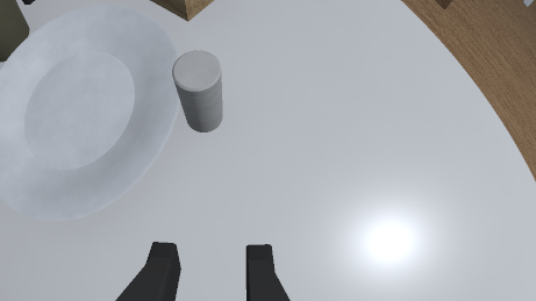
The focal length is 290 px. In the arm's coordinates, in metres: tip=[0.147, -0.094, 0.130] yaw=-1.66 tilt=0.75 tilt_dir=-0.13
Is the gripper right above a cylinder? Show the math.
Cylinder: at (199, 90)
Spot straight below the gripper: (220, 248)
Error right in the picture ≈ -0.012 m
Error up in the picture ≈ 0.088 m
Picture right, in the arm's axes = (cos(yaw), sin(yaw)) = (cos(-1.66), sin(-1.66)) = (-0.089, -0.996)
Picture up, in the arm's axes = (-sin(yaw), cos(yaw)) = (0.996, -0.089)
Move = error right × picture right + error up × picture up = -0.012 × (-0.089, -0.996) + 0.088 × (0.996, -0.089) = (0.089, 0.004) m
New position = tip + move = (0.147, -0.094) + (0.089, 0.004) = (0.236, -0.090) m
Distance to move = √(0.089² + 0.004²) = 0.089 m
Lined up (within 0.02 m)? 0.089 ≥ 0.02, so no
